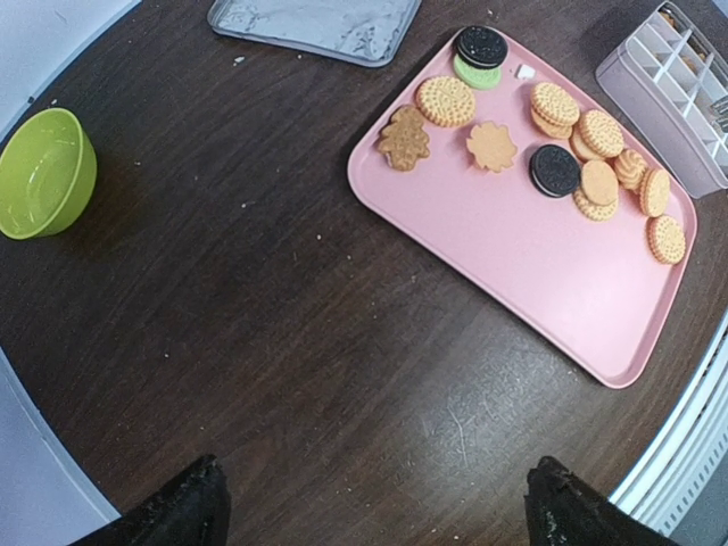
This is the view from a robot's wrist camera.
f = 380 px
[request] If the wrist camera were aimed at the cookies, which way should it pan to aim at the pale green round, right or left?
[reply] Left.
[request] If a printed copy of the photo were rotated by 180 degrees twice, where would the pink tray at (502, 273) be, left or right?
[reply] Right.
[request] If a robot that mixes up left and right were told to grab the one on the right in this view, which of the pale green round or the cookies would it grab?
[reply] The pale green round.
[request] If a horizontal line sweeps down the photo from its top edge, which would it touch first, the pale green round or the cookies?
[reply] The pale green round.
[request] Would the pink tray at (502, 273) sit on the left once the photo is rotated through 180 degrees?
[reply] Yes.
